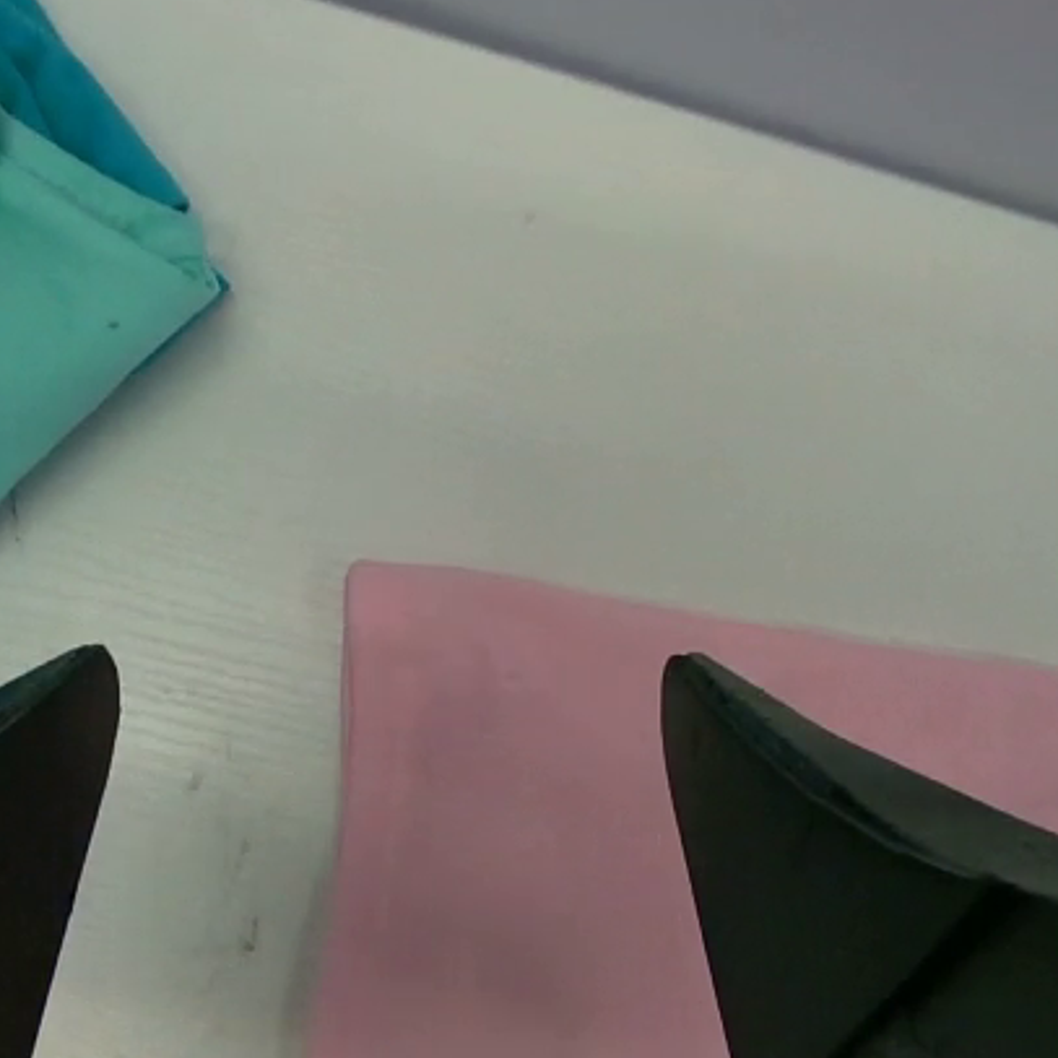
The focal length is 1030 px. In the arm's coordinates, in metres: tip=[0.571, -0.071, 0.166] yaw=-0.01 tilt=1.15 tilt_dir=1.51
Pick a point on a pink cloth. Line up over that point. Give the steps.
Pink cloth: pixel (516, 996)
Where the gripper would land: (351, 741)
Gap right in the image ~ 0.046 m
Gap up in the image ~ -0.066 m
Image right, in the arm's axes = (cos(yaw), sin(yaw)) = (cos(-0.01), sin(-0.01)) = (1.000, -0.010)
Image up, in the arm's axes = (-sin(yaw), cos(yaw)) = (0.010, 1.000)
Move = gap right * image right + gap up * image up = 0.046 * (1.000, -0.010) + (-0.066) * (0.010, 1.000) = (0.045, -0.066) m
Target = tip + move = (0.571, -0.071) + (0.045, -0.066) = (0.616, -0.137) m
Distance to move = sqrt(0.045**2 + (-0.066)**2) = 0.080 m
Already lined up (within 0.02 m)? 0.080 >= 0.02, so no
